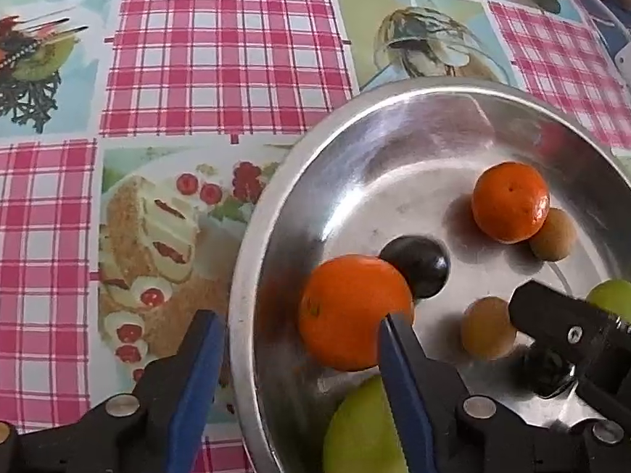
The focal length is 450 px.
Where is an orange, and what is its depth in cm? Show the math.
Position in the image: (346, 300)
Edge pixels: (312, 355), (390, 264)
Apparent size = sqrt((390 - 312)^2 + (355 - 264)^2) = 120 px
True size: about 4.0 cm
Distance = focal length * true size / apparent size = 450 * 4.0 / 120 = 15.0 cm
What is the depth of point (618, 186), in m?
0.196
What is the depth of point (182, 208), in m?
0.177
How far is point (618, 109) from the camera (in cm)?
27.3
